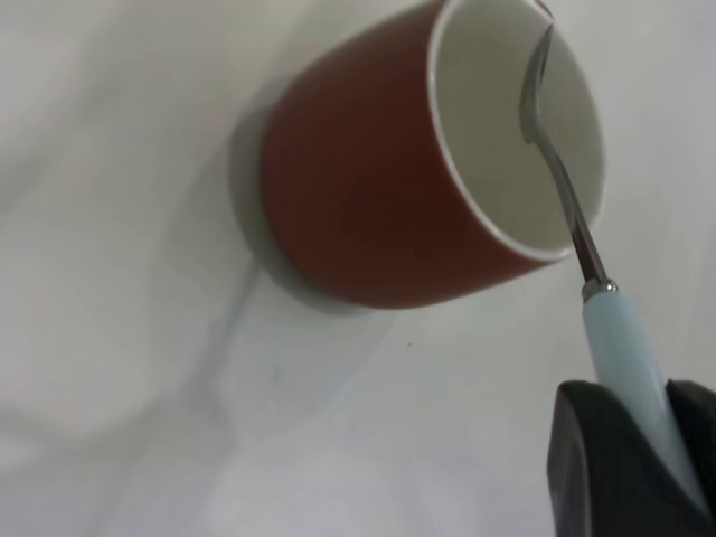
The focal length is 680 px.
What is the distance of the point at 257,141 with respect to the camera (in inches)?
9.93

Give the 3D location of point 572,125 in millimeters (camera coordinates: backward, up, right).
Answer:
(-235, 52, 70)

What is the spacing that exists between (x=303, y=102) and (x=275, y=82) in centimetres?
4.6

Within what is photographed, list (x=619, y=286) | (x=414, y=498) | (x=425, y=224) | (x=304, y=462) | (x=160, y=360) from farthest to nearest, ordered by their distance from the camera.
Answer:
(x=619, y=286)
(x=414, y=498)
(x=304, y=462)
(x=160, y=360)
(x=425, y=224)

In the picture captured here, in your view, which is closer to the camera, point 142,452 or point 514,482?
point 142,452

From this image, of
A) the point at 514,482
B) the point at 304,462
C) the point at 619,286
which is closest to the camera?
the point at 304,462

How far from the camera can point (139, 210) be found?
0.221m

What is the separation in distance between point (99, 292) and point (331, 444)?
0.100 metres

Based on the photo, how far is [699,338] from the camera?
44.3 cm

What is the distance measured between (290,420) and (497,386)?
0.368ft

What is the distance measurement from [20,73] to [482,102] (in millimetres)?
148

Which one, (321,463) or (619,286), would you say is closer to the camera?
(321,463)

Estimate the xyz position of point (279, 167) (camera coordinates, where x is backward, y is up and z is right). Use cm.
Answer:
(-23.1, 3.7, -2.9)

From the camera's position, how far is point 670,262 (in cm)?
43.2

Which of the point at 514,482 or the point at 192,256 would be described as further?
the point at 514,482

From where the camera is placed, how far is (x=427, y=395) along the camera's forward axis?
288mm

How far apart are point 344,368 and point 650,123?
29.1 cm

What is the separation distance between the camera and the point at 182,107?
236 mm

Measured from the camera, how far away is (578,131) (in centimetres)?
23.5

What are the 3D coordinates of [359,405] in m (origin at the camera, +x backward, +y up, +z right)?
(-0.265, -0.050, -0.002)

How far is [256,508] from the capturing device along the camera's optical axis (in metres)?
0.232

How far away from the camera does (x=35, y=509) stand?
191 mm

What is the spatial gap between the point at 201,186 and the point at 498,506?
0.189 m
